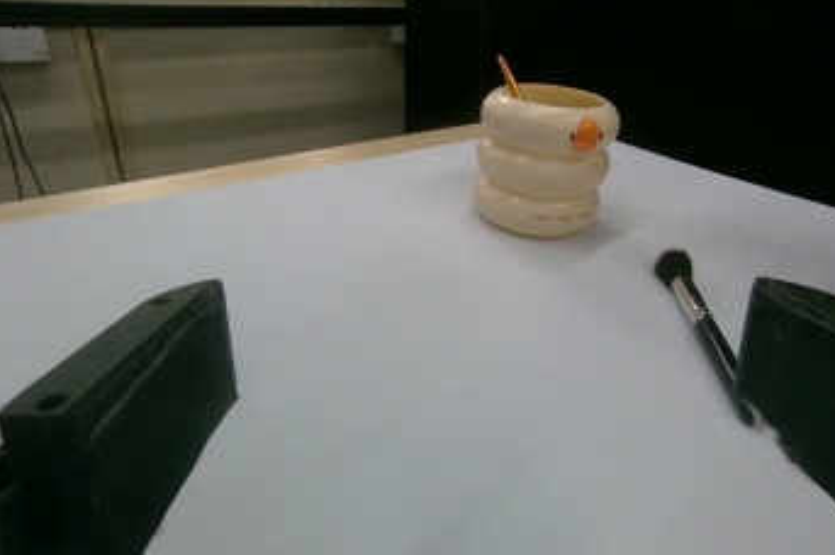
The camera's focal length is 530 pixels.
Hey, how wide's the cup seen at [551, 132], in inches? Leave out the unit.
3.8
